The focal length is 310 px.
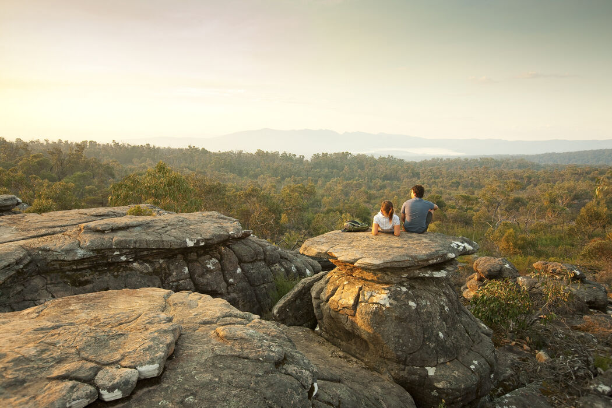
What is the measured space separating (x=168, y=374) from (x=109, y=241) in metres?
6.47

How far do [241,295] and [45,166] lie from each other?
4994 cm

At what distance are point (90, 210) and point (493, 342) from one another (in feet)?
50.6

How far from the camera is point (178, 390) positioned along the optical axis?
4141 millimetres

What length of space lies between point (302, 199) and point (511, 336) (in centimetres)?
3492

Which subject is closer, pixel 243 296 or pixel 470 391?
pixel 470 391

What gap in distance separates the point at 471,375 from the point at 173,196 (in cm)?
2123

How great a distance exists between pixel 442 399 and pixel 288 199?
30.8 m

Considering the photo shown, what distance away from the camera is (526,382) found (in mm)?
8477

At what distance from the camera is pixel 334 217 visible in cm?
3766

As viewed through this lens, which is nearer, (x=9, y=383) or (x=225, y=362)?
(x=9, y=383)

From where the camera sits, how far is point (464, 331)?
8086 millimetres

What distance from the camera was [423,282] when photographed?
813cm

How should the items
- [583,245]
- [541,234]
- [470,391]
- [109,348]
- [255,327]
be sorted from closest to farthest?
[109,348] < [255,327] < [470,391] < [583,245] < [541,234]

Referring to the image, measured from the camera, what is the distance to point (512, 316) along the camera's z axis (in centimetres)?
1034

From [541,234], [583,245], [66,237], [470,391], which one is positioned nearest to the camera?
[470,391]

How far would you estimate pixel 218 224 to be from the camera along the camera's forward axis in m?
12.0

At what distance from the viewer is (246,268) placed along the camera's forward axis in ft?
40.2

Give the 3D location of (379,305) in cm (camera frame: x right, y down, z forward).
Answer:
(175, 242, 748)

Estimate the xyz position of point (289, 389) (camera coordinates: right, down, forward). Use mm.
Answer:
(-244, 2732, 4598)

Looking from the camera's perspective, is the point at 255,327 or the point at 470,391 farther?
the point at 470,391

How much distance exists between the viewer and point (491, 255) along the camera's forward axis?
29.9m

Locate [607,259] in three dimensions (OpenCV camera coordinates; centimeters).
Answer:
(2102, 385, 2181)
